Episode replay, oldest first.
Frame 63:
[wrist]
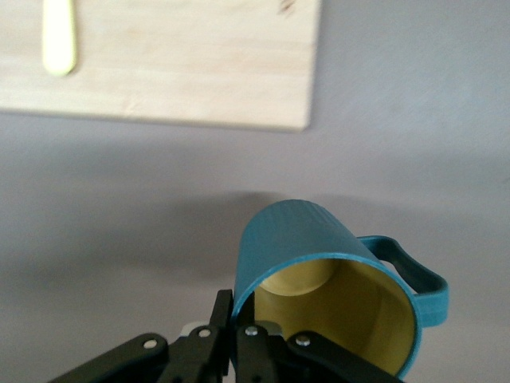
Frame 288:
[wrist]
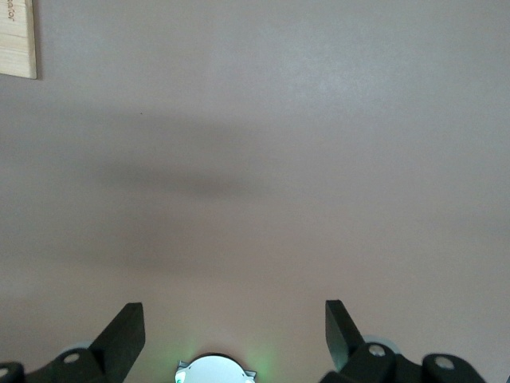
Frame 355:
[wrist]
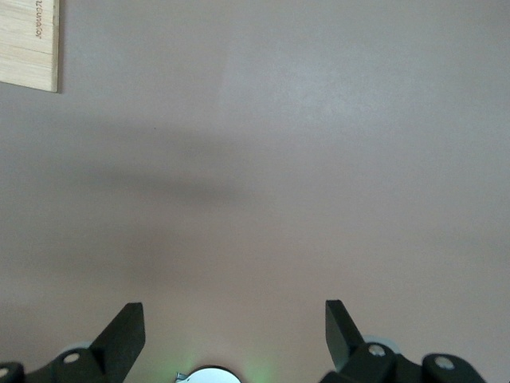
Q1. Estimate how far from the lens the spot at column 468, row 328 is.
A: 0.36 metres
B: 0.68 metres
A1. B

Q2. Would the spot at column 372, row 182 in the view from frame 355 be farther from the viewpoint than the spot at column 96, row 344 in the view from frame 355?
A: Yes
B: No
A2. A

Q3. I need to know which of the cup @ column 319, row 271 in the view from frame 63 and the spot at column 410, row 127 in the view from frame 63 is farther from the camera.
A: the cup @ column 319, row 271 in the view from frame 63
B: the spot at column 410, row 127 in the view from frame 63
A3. B

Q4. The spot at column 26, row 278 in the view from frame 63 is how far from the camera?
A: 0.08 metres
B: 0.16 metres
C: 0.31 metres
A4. C

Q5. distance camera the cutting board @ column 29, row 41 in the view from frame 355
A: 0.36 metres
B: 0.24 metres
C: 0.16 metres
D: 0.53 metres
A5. D

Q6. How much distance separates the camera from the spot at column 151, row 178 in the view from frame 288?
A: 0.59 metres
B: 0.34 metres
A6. A

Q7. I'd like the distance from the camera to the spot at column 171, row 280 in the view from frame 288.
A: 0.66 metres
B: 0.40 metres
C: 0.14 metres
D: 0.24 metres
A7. A

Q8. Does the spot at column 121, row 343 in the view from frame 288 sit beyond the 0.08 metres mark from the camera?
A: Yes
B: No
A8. A

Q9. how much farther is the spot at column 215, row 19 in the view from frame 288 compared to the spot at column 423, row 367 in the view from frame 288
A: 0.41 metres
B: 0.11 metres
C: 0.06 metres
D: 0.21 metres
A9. A

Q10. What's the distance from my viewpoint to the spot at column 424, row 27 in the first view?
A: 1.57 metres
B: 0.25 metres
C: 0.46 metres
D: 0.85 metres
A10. B

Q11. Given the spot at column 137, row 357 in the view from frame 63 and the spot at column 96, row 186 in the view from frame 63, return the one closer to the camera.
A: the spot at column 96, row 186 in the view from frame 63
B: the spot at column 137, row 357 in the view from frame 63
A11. B

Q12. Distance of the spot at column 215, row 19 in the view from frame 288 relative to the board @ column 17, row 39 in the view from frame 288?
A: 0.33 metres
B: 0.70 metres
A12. A

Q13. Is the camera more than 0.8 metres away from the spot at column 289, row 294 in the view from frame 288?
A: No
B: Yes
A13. A

